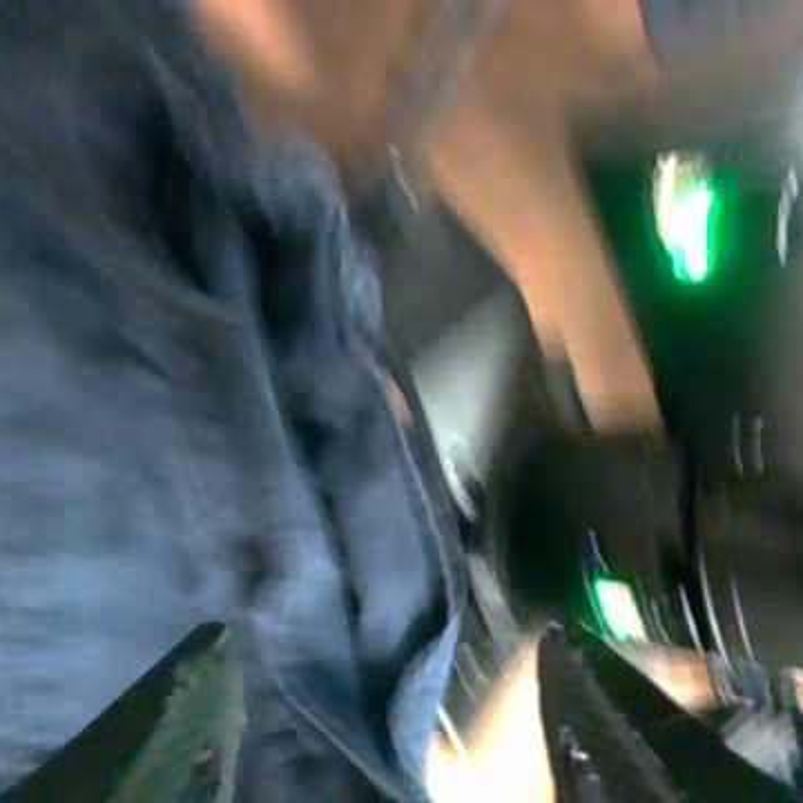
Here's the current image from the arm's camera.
The hand-frame displacement from the fingertips to the denim at (25, 304) is 10.4 centimeters left, 0.7 centimeters up and 12.6 centimeters forward.
